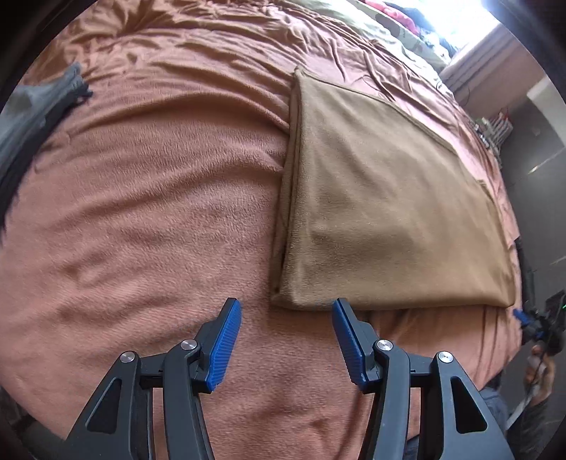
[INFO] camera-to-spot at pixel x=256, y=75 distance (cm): 21.0
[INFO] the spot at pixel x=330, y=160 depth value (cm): 17.5
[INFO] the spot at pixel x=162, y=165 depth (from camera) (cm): 13.6
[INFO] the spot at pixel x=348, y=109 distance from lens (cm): 23.0
